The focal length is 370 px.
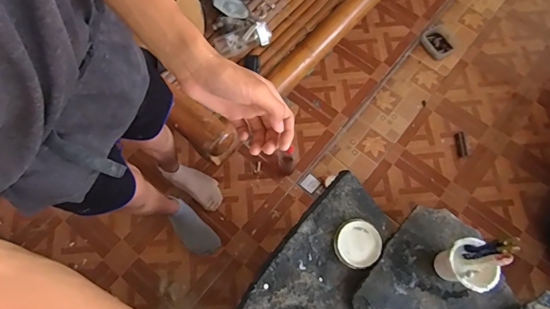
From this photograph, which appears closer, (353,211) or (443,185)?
(353,211)

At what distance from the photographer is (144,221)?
1327 mm

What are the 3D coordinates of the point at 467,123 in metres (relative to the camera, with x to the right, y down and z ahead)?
(0.774, -0.124, 1.471)

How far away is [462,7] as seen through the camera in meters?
1.653

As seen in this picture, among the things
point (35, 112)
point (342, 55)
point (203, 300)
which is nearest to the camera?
point (35, 112)

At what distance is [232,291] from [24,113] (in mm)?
1001

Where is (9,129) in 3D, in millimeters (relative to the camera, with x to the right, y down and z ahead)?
(-301, -28, 415)

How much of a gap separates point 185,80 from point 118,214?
43.00 inches

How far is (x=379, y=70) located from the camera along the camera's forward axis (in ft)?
5.062

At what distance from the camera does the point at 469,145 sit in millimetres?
1439

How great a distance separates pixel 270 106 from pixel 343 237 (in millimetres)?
501

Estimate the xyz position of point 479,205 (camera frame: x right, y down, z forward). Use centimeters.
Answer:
(74.6, 18.7, 133.7)

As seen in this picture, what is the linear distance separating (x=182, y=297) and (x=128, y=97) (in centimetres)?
83.9

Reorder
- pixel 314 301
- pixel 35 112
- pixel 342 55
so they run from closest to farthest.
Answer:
1. pixel 35 112
2. pixel 314 301
3. pixel 342 55

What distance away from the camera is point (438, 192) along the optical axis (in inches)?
54.24

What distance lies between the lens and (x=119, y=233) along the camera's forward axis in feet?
4.277

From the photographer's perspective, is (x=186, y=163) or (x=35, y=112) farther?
(x=186, y=163)

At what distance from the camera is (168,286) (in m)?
1.246

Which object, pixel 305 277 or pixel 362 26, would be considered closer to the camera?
pixel 305 277

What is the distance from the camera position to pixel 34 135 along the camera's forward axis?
39.8 centimetres

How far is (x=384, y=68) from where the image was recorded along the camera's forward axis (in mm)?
1547

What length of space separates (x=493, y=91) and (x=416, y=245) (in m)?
1.037

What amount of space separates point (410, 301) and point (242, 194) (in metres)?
0.734
